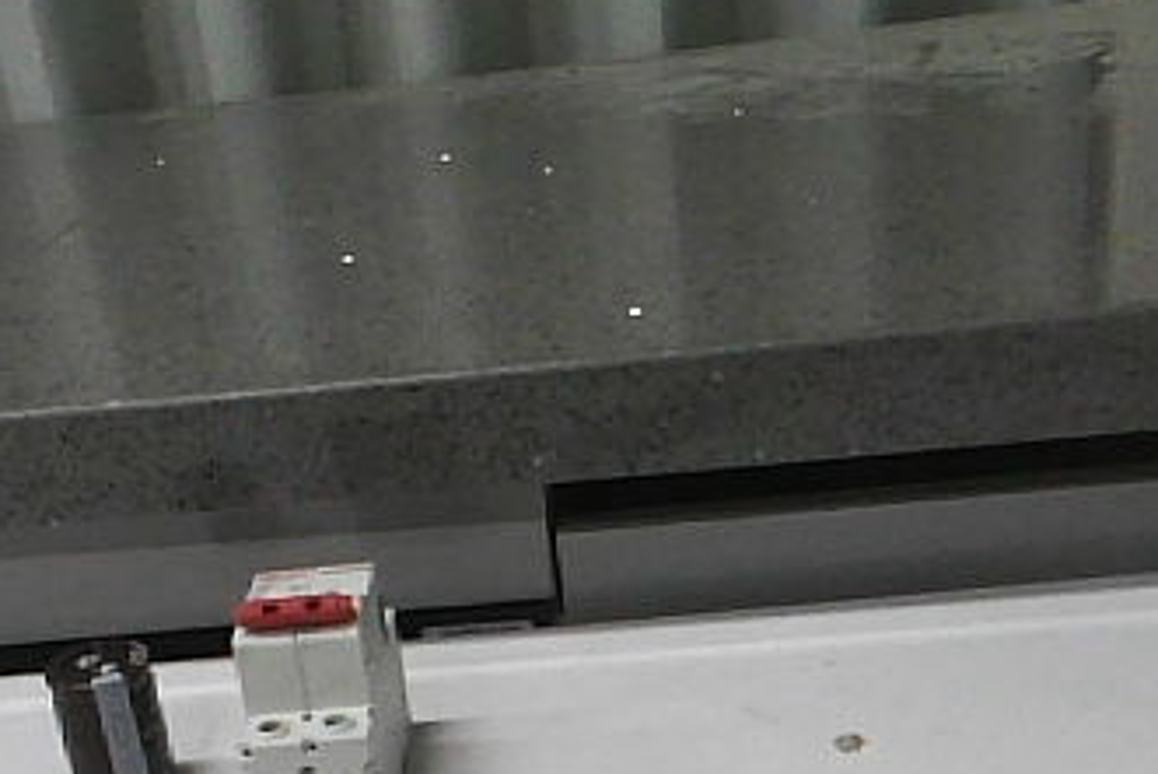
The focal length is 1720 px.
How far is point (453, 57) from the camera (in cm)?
106.7
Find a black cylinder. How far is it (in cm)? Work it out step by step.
Pixel: (99, 681)
Edges: (66, 742), (161, 718)
Span in pixels = √((161 − 66)² + (742 − 718)²) = 98 px
Real span ≈ 2.8 cm
Depth = focal length × real span / span in pixels = 1720 × 2.8 / 98 = 49.1 cm
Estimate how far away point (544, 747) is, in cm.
51.8
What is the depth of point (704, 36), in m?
1.058
